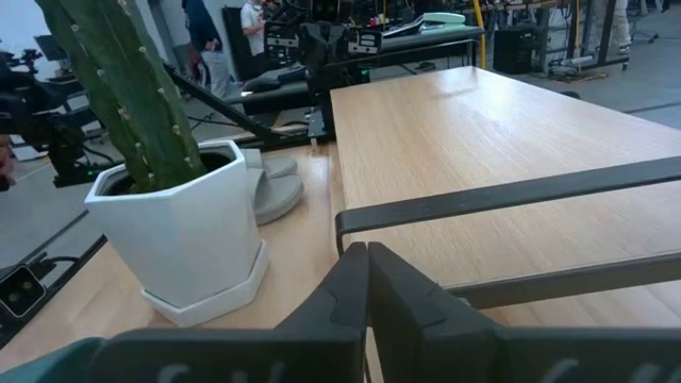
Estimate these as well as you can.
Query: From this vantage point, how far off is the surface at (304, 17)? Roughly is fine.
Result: 54 centimeters
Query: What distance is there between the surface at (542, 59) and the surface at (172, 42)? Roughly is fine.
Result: 387 centimeters
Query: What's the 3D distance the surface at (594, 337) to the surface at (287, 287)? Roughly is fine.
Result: 34 centimeters
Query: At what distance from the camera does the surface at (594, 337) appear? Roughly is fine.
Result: 3 centimeters
